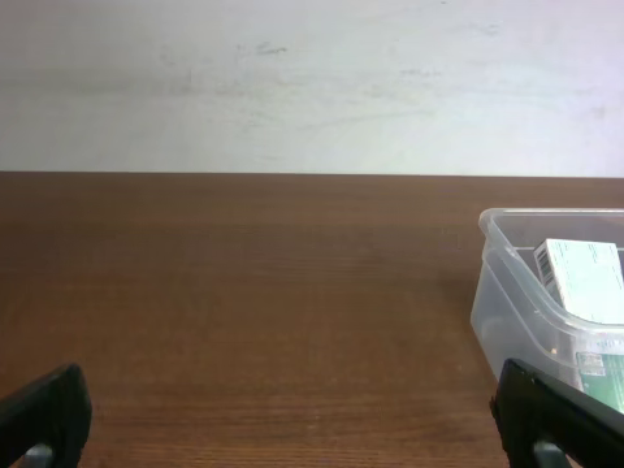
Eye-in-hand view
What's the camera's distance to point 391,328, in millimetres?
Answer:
356 mm, roughly.
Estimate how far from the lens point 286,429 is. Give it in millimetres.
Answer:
Roughly 272 mm.
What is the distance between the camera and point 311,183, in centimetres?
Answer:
Looks like 60.2 cm.
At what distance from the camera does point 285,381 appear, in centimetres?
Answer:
Depth: 30.4 cm.
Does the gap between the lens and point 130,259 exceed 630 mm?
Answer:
Nope.
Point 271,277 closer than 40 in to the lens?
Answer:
Yep.
